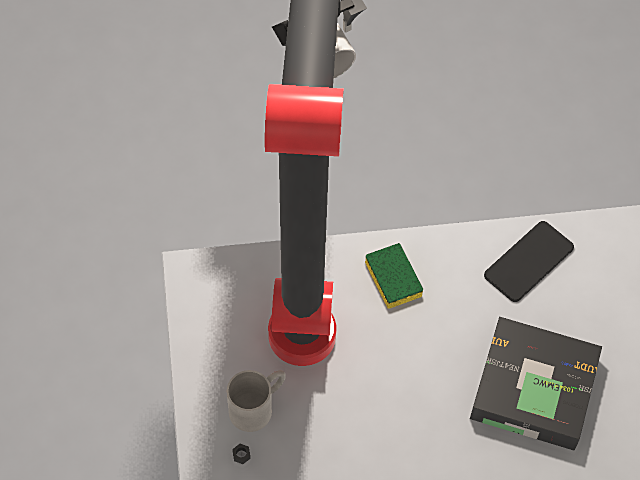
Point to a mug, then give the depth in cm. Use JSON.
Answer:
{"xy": [252, 398], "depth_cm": 219.0}

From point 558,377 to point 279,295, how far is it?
18.00 inches

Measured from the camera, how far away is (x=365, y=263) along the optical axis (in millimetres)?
2320

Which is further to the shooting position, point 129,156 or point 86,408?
point 129,156

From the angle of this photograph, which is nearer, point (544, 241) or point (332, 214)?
point (544, 241)

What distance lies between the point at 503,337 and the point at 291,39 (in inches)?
26.91

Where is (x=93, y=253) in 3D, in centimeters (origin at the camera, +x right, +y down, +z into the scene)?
(-51.8, 3.1, 316.7)

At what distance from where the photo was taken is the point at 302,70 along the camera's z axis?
5.611 feet

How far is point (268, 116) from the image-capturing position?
5.427ft

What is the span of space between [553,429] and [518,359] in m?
0.13

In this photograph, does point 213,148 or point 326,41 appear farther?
point 213,148

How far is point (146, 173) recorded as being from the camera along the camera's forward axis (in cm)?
328.0

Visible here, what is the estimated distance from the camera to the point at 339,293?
7.522 feet

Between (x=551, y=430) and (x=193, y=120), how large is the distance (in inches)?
59.68

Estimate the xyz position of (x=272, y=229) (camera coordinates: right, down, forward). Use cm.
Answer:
(-11.0, -2.4, 320.7)

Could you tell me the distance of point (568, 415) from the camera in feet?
7.02

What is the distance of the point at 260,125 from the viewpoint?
3.35 m

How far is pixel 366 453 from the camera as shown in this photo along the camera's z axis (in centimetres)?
215.1

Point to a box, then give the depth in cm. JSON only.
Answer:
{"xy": [536, 383], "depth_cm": 216.6}
